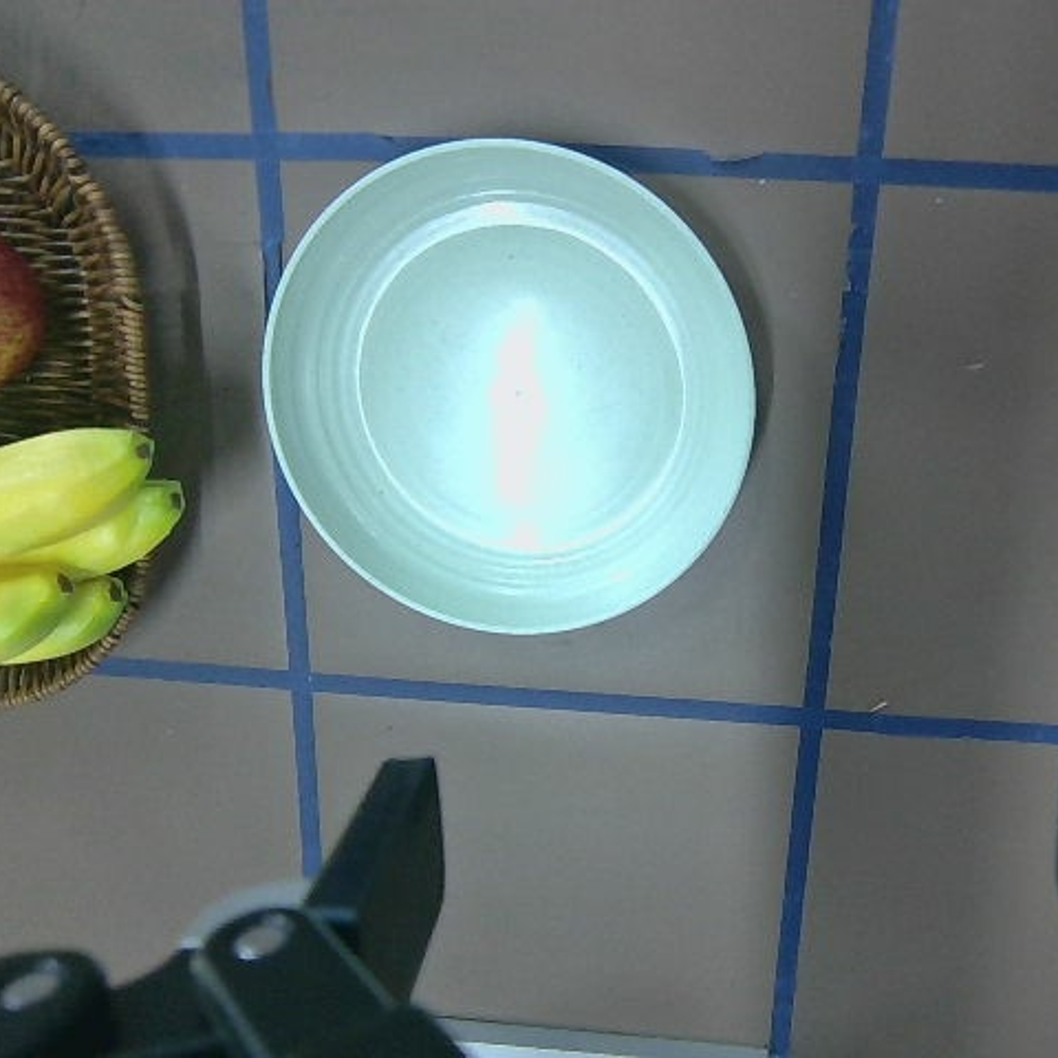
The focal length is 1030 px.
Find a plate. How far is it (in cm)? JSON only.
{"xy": [512, 380], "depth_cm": 43.0}
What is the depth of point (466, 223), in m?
0.409
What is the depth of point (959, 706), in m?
0.467
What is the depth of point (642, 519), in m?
0.440
